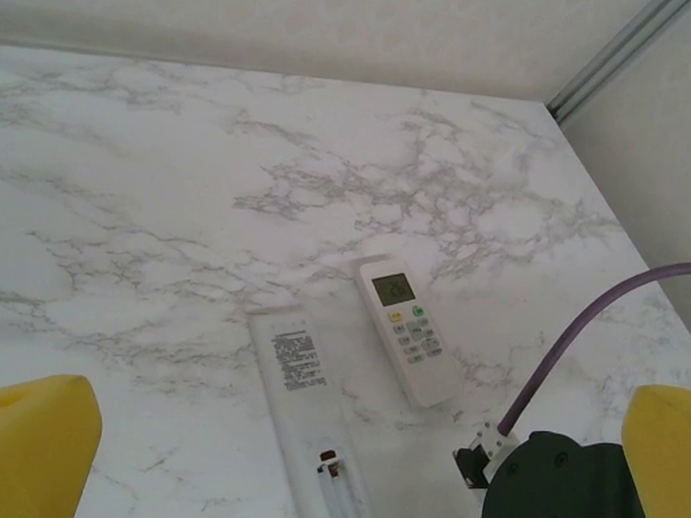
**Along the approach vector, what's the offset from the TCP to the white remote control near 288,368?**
21.3 cm

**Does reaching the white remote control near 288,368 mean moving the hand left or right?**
left

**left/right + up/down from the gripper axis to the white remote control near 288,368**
left: 5.4 cm, then down: 18.8 cm

